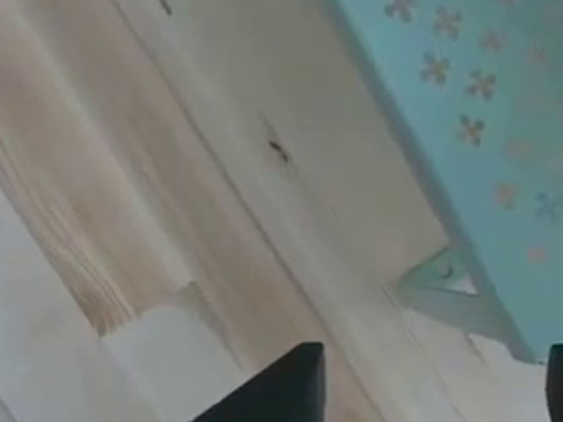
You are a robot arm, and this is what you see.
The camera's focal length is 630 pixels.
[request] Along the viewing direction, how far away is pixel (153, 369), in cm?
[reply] 26.0 centimeters, roughly.
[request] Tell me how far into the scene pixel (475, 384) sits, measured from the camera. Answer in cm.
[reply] About 26.5 centimeters from the camera.
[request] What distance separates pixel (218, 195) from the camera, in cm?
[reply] The camera is 26.9 centimeters from pixel (218, 195).
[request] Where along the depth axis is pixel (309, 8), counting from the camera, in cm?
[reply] It's roughly 28.0 centimeters from the lens.
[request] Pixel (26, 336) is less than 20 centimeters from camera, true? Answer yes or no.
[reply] No
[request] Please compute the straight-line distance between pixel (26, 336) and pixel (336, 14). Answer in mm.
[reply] It comes to 190 millimeters.
